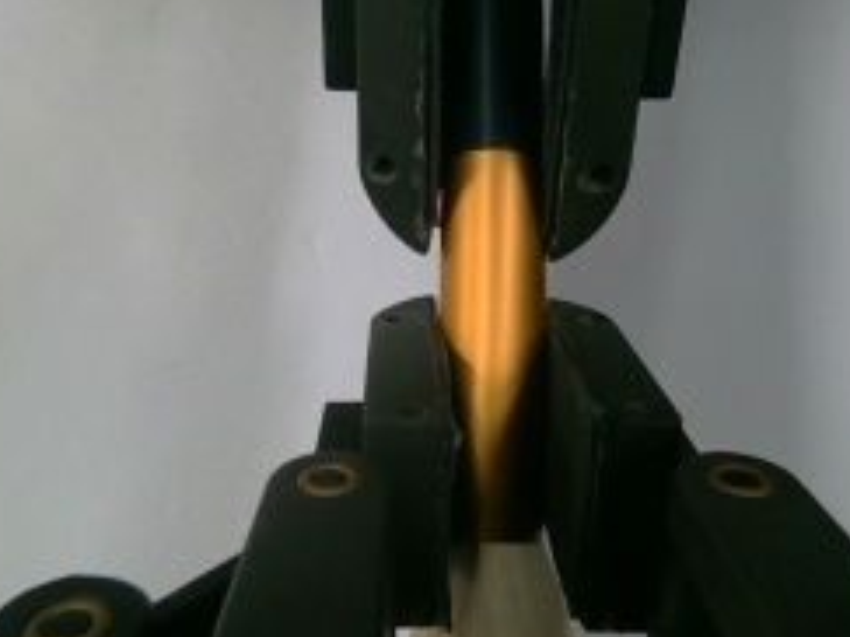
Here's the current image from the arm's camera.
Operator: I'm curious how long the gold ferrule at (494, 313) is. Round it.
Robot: 5 cm
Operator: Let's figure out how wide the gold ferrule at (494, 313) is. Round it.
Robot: 1 cm
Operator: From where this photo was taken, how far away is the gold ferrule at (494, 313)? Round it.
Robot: 9 cm
